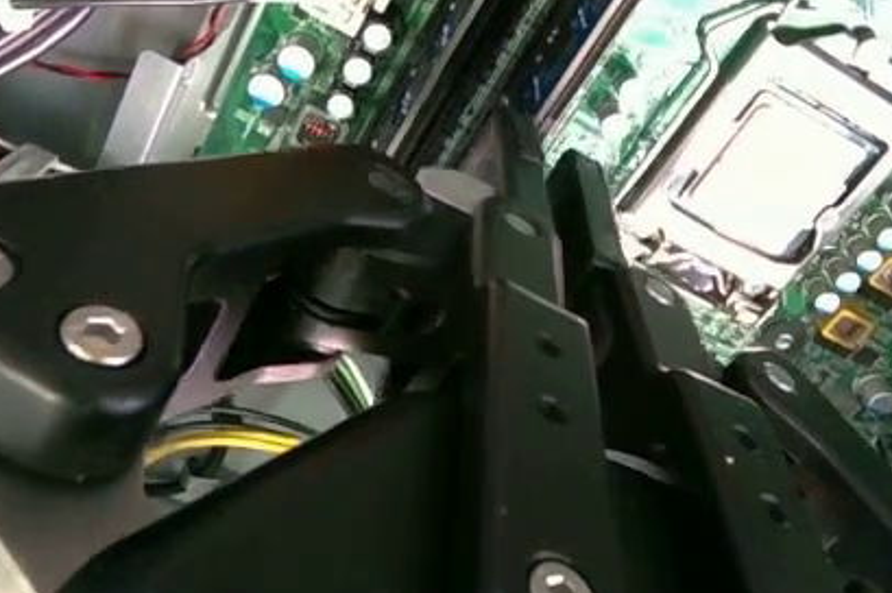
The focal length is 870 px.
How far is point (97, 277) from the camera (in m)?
0.076
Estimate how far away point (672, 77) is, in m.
0.191
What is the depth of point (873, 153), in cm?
19.6
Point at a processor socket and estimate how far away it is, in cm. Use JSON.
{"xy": [781, 151], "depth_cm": 19.6}
